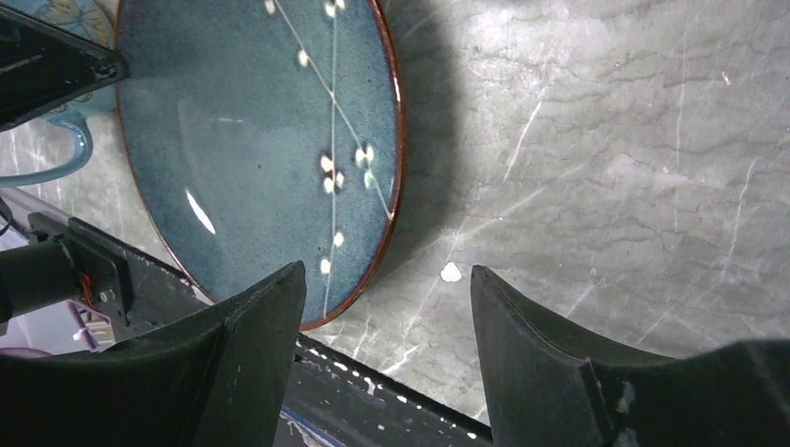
The plate at <262, 107> is the target; the vertical direction the blue mug at <91, 28> needs to travel in the image is down.
From the jaws, the blue mug at <91, 28> is off to the left as seen in the photo.
In image terms, to be aligned with the gripper, the plate at <262, 107> must travel to the right.
